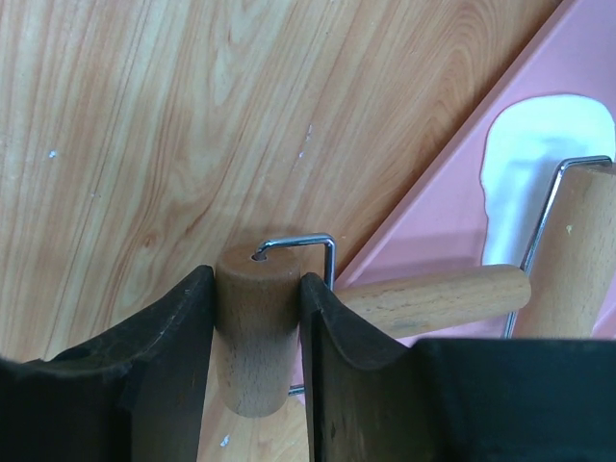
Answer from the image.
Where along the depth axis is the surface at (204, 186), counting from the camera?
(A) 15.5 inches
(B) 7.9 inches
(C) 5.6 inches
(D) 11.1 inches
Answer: C
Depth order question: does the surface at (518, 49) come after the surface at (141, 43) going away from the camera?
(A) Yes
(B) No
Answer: A
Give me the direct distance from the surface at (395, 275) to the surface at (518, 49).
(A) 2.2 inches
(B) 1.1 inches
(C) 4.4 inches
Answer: C
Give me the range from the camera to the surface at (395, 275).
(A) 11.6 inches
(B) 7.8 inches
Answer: B
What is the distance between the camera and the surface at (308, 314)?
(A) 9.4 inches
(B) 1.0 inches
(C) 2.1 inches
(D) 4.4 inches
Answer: D
